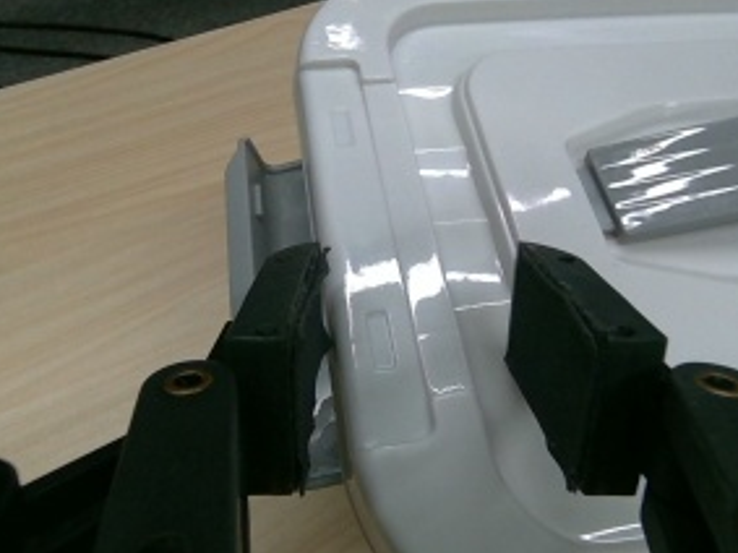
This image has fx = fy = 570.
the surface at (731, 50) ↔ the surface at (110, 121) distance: 11.1 inches
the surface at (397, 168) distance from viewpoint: 4.8 inches
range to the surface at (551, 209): 5.3 inches
